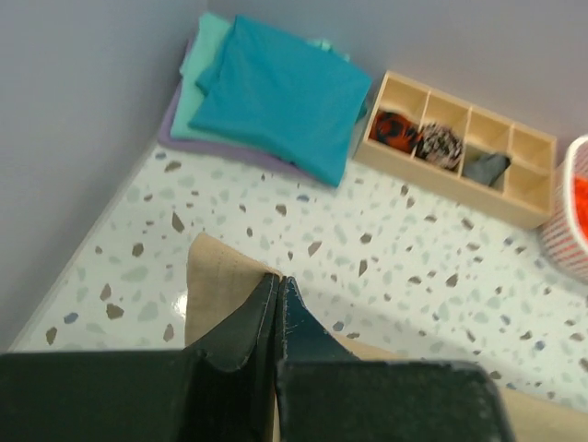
**Question:** Which is the closer of the two, the surface at (77, 330) or the surface at (6, 143)?
**Answer:** surface at (6, 143)

**Question:** The surface at (147, 250) vs the surface at (465, 73): is the first one nearer the camera? Answer yes or no.
**Answer:** yes

**Question:** Is the distance from the camera to the surface at (313, 286) greater than the distance to the surface at (265, 309)? Answer yes or no.
**Answer:** yes

**Question:** How far is the surface at (524, 384) from where the picture was taken? Report lengths in inches. Number only.
**Answer:** 18.6

